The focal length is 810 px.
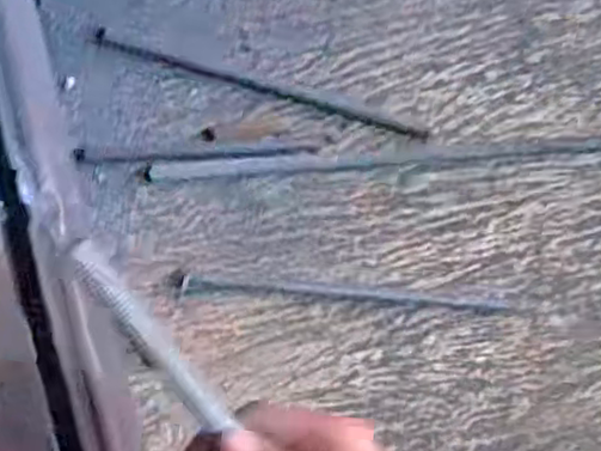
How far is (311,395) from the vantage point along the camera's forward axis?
1.895 feet

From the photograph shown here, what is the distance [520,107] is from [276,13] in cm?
20.3

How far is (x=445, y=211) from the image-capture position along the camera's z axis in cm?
62.0

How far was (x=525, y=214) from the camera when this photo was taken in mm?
625

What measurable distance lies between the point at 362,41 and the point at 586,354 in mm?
291

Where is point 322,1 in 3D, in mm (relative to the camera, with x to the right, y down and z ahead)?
(16, -174, 642)

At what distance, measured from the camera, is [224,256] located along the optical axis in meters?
0.590

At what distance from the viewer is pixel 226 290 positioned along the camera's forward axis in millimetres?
585

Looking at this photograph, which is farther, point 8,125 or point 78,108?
point 78,108

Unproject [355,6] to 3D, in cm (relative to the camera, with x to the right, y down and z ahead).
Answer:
(4.2, -17.0, 64.3)

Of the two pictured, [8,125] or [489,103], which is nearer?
[8,125]

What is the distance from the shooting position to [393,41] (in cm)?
63.8

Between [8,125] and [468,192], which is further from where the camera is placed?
[468,192]

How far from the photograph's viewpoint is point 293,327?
1.931ft

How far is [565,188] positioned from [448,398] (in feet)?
0.608

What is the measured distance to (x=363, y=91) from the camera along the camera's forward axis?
62.6 centimetres

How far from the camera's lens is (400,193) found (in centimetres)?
61.9

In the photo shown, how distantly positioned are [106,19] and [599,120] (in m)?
0.388

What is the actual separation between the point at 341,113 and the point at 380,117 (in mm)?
30

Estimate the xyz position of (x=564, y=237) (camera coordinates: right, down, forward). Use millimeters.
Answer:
(200, 10, 624)

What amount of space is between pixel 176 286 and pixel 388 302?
15.8cm
